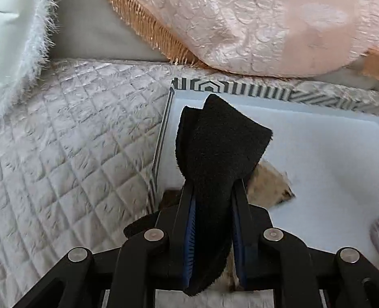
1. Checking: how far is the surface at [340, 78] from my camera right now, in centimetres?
Approx. 33.7 centimetres.
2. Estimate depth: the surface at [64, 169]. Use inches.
Approx. 10.4 inches.
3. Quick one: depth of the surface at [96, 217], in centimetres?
Approx. 23.7 centimetres.
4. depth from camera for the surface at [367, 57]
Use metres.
Approx. 0.286 metres.
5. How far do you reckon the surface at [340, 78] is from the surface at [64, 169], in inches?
Approx. 16.5 inches.
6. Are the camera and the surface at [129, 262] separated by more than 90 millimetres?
No.
